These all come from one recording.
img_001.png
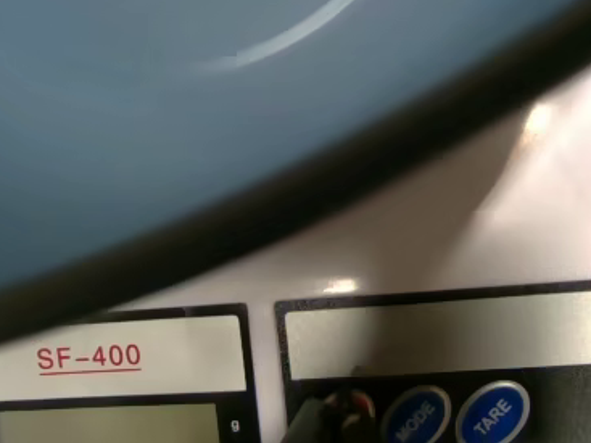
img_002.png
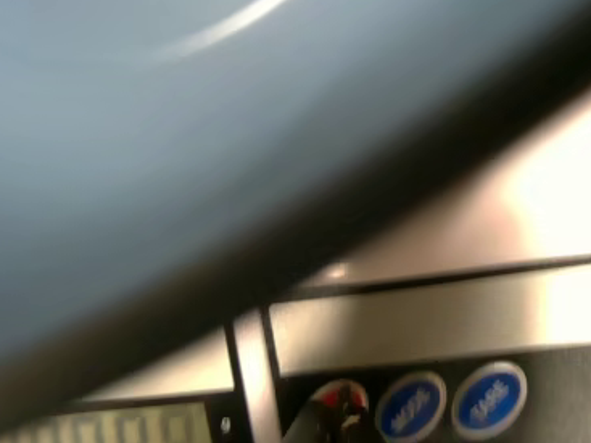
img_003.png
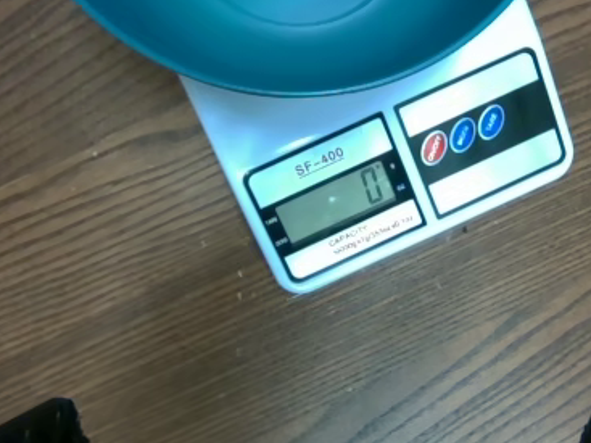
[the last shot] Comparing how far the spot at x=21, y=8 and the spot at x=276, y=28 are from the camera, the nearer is the spot at x=276, y=28.
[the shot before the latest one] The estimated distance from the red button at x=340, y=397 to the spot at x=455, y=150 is 0.05m.
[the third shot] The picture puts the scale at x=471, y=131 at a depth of 0.23m.
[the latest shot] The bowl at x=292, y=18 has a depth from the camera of 0.21m.
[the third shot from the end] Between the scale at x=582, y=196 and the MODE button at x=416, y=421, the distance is 0.05m.
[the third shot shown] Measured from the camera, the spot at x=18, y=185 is 0.25m away.
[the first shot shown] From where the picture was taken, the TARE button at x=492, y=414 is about 0.09m away.
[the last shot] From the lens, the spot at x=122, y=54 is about 0.25m away.
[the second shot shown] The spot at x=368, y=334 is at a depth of 0.09m.
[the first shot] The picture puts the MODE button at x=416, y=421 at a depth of 0.09m.
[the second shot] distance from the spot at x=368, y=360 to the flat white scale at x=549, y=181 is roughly 0.04m
